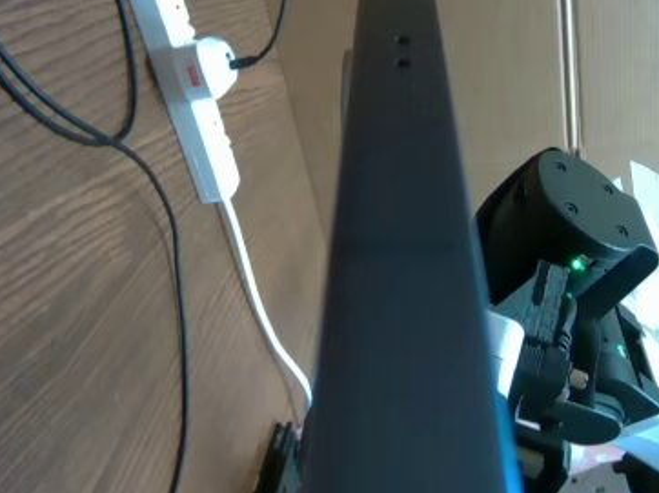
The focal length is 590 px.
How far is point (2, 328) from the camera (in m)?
0.321
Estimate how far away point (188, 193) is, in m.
0.557
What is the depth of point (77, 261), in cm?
38.9
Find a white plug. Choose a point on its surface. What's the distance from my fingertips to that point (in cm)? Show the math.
Where the fingertips would meet: pixel (396, 450), depth ≈ 9.5 cm
White plug: pixel (195, 75), depth ≈ 51.0 cm
Ahead = object depth − fingertip depth = 51.0 − 9.5 = 41.5 cm
Right of the fingertips ≈ -17.7 cm
Down from the fingertips ≈ -17.7 cm
Straight-line distance = √(ahead² + right² + down²) = √(41.5² + (-17.7)² + (-17.7)²) = 48.5 cm
